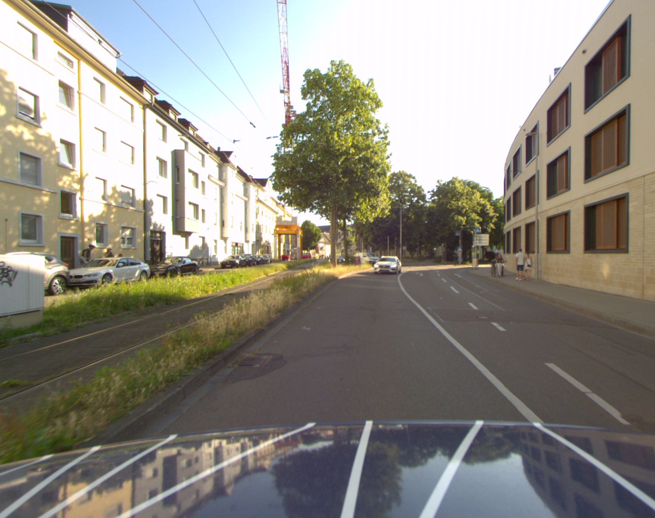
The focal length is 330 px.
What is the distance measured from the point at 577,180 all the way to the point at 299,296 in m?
13.2

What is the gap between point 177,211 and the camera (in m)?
32.7

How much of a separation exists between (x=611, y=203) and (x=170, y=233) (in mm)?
32000

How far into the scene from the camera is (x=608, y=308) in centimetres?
1078

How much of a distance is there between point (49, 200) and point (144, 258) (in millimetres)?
9134

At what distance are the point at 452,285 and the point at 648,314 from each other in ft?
42.0

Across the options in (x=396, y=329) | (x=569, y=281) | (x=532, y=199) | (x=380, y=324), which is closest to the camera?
(x=396, y=329)

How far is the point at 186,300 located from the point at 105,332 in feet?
13.8

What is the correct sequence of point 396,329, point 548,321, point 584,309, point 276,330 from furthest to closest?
point 584,309 → point 548,321 → point 396,329 → point 276,330

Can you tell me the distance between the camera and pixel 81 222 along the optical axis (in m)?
21.6

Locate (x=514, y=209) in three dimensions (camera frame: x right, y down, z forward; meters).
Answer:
(15.48, -4.06, 24.88)

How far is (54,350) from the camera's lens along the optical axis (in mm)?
6676

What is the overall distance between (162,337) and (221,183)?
39020 mm

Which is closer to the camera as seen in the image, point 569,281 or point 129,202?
point 569,281

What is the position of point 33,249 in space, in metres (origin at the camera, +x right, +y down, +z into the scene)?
(-14.33, -0.46, 18.40)

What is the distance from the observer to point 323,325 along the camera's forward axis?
25.8 ft

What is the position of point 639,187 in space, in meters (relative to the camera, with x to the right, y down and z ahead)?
(10.08, -2.30, 9.24)

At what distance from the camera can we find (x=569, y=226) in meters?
13.8

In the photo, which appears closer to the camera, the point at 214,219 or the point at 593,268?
the point at 593,268

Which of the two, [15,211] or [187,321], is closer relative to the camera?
[187,321]

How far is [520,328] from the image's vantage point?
28.0ft

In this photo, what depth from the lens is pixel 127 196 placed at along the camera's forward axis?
25.9 metres

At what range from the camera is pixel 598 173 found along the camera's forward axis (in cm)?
1190
